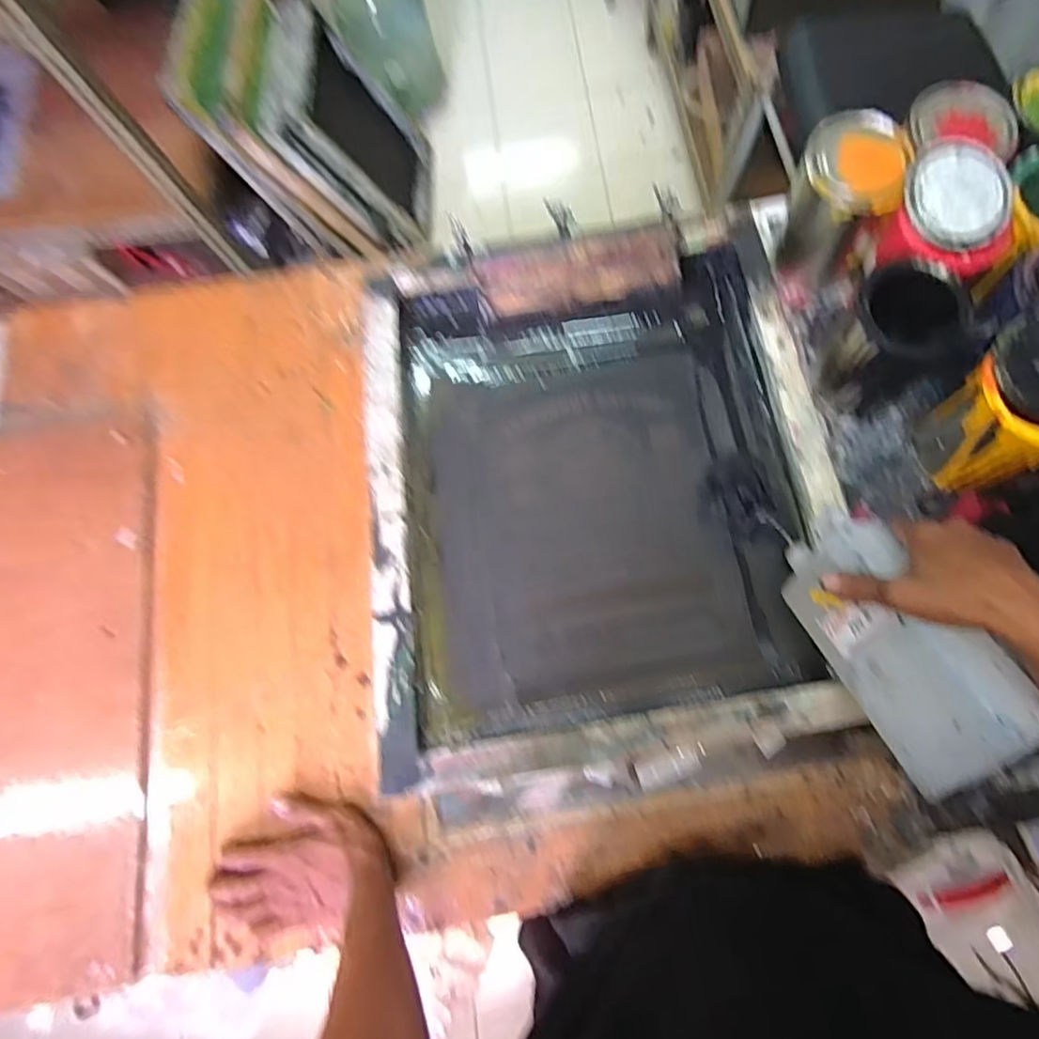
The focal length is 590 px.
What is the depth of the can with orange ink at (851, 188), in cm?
66.8
